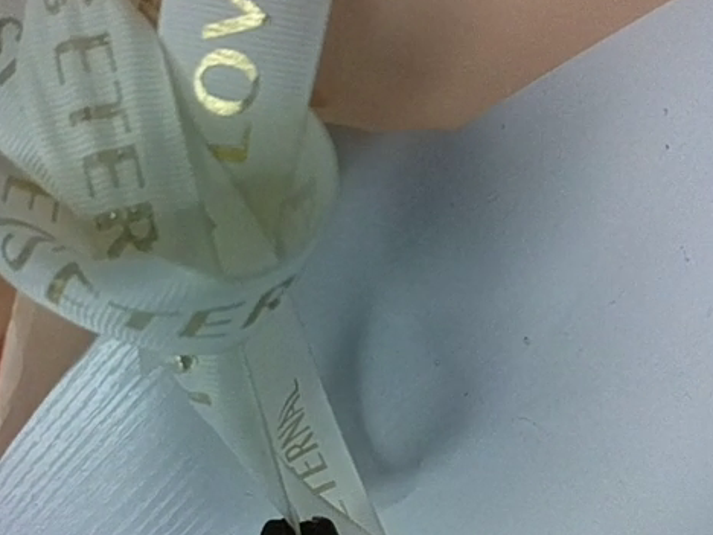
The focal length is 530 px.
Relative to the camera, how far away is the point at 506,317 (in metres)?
0.15

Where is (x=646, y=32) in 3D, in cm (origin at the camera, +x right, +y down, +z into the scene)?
(10.9, -8.6, 16.2)

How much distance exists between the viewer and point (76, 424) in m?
0.12

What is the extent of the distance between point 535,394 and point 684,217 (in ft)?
0.29

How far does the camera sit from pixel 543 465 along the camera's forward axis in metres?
0.16

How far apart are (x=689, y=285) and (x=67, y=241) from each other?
0.20 m

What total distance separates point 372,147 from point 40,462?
12.9 cm

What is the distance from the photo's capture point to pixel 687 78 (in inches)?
6.63

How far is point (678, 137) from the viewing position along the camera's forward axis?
16.8 centimetres

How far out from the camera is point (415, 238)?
0.14 metres

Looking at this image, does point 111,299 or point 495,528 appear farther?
point 495,528

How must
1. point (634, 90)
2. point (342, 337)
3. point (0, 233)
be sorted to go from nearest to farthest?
point (0, 233), point (342, 337), point (634, 90)

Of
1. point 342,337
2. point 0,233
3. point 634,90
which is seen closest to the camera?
point 0,233

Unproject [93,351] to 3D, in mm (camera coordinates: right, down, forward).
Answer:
(-69, 22, 125)

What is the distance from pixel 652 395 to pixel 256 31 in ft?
0.60

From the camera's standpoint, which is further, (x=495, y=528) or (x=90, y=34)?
(x=495, y=528)

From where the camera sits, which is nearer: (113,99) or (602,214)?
(113,99)

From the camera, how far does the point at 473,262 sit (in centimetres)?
14.9

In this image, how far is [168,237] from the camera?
7.3cm

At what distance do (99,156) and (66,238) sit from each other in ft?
0.04

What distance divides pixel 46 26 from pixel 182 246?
4.1 centimetres

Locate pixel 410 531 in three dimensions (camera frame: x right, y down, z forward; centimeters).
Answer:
(1.9, 8.3, 15.2)

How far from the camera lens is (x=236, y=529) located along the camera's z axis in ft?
0.45
